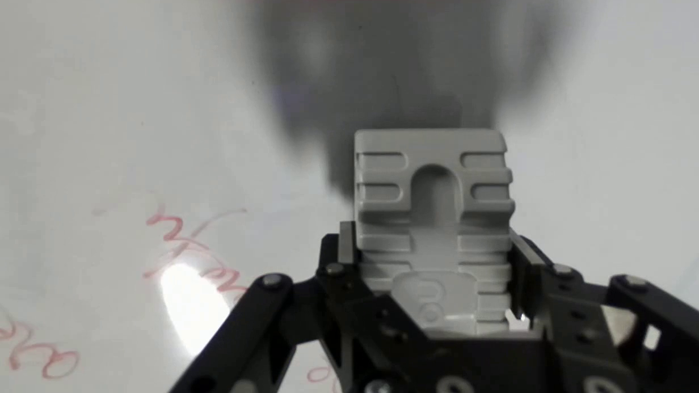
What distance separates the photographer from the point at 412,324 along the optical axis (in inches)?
3.69

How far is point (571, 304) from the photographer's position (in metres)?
0.101

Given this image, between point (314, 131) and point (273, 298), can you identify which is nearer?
point (273, 298)

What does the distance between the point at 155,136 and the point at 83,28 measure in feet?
0.153

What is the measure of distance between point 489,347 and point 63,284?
186 millimetres

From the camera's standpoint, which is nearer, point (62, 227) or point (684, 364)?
point (684, 364)

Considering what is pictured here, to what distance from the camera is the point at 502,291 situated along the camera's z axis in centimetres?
14.5

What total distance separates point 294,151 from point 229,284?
0.245 ft

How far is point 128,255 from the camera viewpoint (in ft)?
0.623

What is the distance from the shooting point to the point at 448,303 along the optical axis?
144 mm

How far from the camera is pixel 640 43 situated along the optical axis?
0.203m

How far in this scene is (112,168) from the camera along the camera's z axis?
17.8cm

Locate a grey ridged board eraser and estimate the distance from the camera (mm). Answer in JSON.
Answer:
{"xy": [433, 193], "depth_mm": 147}

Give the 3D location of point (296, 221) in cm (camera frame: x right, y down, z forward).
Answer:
(-2.6, 1.2, 20.3)

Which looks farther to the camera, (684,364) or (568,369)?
(684,364)

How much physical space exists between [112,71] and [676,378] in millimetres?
208

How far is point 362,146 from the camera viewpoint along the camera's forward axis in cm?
15.0

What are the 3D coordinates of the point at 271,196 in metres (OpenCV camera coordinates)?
(-0.037, 0.000, 0.197)
